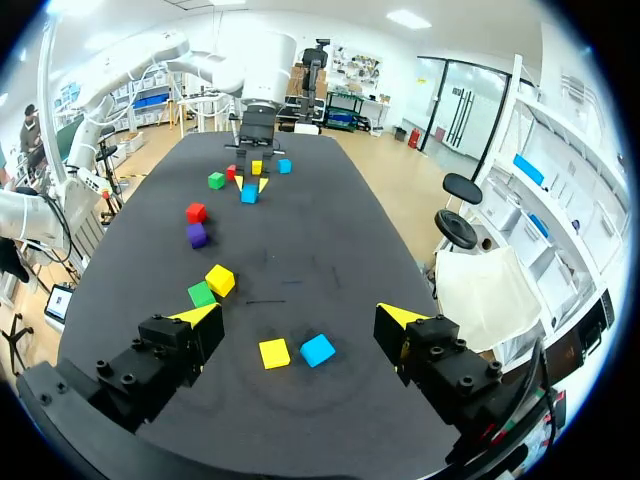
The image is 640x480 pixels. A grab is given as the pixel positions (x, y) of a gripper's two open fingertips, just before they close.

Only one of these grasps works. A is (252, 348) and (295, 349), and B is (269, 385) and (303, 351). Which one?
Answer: A

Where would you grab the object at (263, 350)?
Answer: [[254, 360], [294, 352]]

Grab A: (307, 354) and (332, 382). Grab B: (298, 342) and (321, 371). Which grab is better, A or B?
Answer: B

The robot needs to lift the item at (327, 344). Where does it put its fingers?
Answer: [[298, 364], [331, 342]]

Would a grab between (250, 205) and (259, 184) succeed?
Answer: No

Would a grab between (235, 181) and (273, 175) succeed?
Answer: Yes

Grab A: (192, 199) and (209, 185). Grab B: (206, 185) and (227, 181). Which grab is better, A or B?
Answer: B

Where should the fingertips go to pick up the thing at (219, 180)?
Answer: [[205, 185], [229, 181]]

